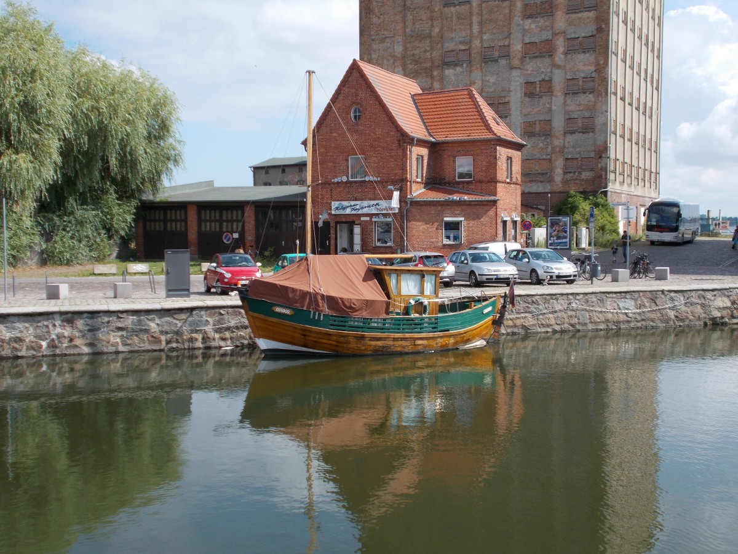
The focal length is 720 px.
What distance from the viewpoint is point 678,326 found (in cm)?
2788

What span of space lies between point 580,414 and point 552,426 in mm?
1230

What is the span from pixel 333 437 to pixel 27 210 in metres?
28.5

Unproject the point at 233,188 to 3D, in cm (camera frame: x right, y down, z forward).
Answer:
(-948, -617, 5009)

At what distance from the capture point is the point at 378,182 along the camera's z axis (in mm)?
40250

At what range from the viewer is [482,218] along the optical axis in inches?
1561

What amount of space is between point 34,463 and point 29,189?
26208 mm

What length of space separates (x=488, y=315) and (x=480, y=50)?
45897 mm

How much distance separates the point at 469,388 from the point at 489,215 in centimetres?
2288

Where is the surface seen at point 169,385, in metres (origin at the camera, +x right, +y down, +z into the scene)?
(-5.03, 2.74, 18.06)

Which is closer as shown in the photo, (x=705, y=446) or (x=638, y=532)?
(x=638, y=532)

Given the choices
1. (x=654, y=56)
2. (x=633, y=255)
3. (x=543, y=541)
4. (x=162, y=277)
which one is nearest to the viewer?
(x=543, y=541)

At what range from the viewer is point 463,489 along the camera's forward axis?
1102 cm

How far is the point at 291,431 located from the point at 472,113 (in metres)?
31.5

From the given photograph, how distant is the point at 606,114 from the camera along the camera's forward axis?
59188mm

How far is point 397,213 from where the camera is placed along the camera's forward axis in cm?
3975

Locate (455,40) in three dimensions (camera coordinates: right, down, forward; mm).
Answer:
(7782, -21240, 64500)

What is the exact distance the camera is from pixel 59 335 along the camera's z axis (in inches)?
813

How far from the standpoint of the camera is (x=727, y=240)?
2320 inches

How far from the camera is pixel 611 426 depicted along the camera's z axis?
14609mm

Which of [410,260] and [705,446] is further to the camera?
[410,260]

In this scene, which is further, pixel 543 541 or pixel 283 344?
pixel 283 344

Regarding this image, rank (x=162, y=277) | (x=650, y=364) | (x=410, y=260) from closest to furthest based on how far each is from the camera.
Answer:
(x=650, y=364) → (x=410, y=260) → (x=162, y=277)
